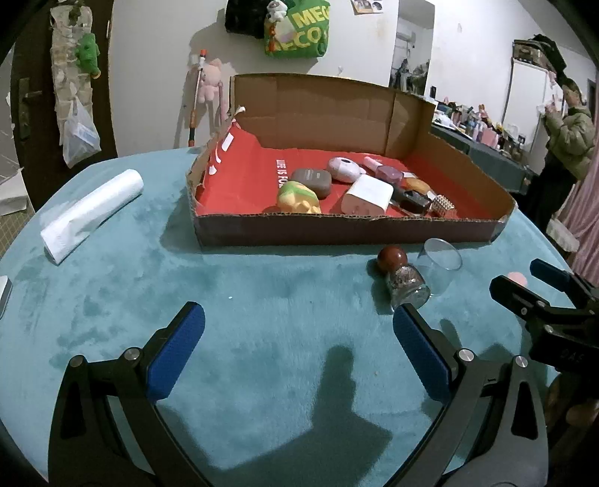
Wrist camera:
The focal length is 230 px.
Operator: Tell me how far into the scene the teal plush cover at <262, 300> sits, measured from the camera.
(a) 0.290 m
(b) 1.023 m
(c) 0.545 m
(d) 0.154 m
Robot: (d) 0.154 m
Operator: How much distance separates the camera from the spot at <258, 56>?
(a) 1.957 m
(b) 4.058 m
(c) 0.943 m
Robot: (c) 0.943 m
Operator: Is the camera closer to the yellow-green toy at <300, 197> than to the red ball stopper at <392, 258>?
(a) Yes
(b) No
Robot: (b) No
Operator: Give the depth of the spot at <226, 416> relative to the camera.
(a) 0.014 m
(b) 0.026 m
(c) 0.091 m
(d) 0.049 m
Robot: (c) 0.091 m
